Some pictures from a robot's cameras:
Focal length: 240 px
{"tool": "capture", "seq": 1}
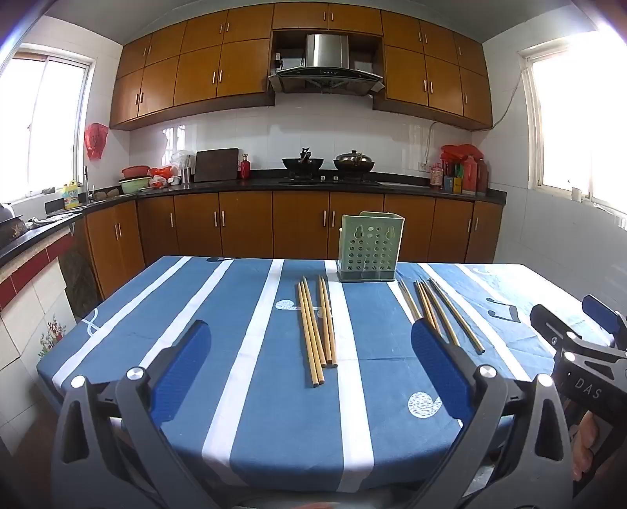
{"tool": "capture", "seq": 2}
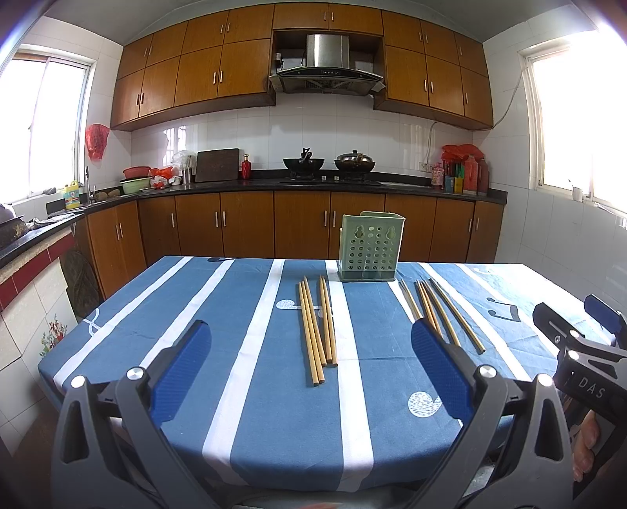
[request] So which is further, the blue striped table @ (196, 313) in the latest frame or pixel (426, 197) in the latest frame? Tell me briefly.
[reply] pixel (426, 197) in the latest frame
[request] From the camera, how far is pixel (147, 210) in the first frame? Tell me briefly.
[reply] Maybe 152 centimetres.
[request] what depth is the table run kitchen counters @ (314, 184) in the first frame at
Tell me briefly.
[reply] Maybe 153 centimetres.
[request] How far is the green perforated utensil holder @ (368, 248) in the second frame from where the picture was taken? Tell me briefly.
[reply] That's 49 centimetres.
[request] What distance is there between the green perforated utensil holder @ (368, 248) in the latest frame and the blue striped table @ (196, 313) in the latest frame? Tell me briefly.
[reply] 35 centimetres
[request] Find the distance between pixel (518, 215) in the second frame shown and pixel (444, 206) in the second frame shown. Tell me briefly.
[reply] Roughly 70 centimetres.
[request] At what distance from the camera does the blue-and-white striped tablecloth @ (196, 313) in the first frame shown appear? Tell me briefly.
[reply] That's 36 centimetres.
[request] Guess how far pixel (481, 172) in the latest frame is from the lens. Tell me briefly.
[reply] The camera is 165 centimetres from pixel (481, 172) in the latest frame.
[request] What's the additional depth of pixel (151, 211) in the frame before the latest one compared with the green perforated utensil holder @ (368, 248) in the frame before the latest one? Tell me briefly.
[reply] Around 104 centimetres deeper.
